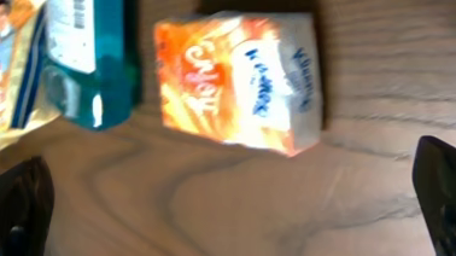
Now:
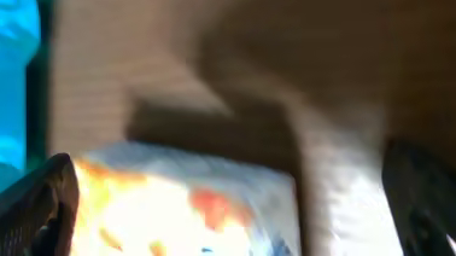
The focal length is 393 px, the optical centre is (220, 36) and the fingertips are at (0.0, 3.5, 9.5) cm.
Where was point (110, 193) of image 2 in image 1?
[189, 35]
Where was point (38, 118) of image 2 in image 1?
[130, 16]
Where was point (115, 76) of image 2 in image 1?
out of view
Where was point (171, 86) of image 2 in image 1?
out of view
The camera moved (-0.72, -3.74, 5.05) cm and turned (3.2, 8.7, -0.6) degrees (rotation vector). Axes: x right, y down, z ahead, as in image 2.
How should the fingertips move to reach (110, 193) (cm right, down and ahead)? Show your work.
Same point in image 1: (189, 35)
Lens distortion: small
Corrected for the turn = (189, 35) rotated by (-3.2, -8.7, 0.6) degrees = (128, 57)
Disparity in y = 57 − 193 = -136 px
Pixels from centre = 57 − 36 = 21 px
Depth = (focal length × move down − pixels from centre × move ahead) / disparity = (393 × (-3.74) − 21 × 5.05) / (-136) = (-1469.82 − 106.05) / (-136) = -1575.87 / (-136) = 11.6 cm
Right of the camera = (x − centre x) × depth / focal length = (110 − 220) × 11.6 / 393 = -3.2 cm
Down from the camera = (y − centre y) × depth / focal length = (193 − 36) × 11.6 / 393 = 4.6 cm
Offset = (right, down, depth) − fingertips = (-3.2, 4.6, 11.6) − (0.0, 3.5, 9.5) = (-3.2, 1.1, 2.1) cm
Between the fingers? no
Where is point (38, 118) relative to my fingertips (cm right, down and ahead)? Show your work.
Same point in image 1: (130, 16)
Lens distortion: small
Corrected for the turn = (130, 16) rotated by (-3.2, -8.7, 0.6) degrees = (65, 36)
Disparity in y = 36 − 118 = -82 px
Pixels from centre = 36 − 36 = 0 px
Depth = (focal length × move down − pixels from centre × move ahead) / disparity = (393 × (-3.74) − 0 × 5.05) / (-82) = (-1469.82 − 0) / (-82) = -1469.82 / (-82) = 17.9 cm
Right of the camera = (x − centre x) × depth / focal length = (38 − 220) × 17.9 / 393 = -8.3 cm
Down from the camera = (y − centre y) × depth / focal length = (118 − 36) × 17.9 / 393 = 3.7 cm
Offset = (right, down, depth) − fingertips = (-8.3, 3.7, 17.9) − (0.0, 3.5, 9.5) = (-8.3, 0.2, 8.4) cm
Between the fingers? no
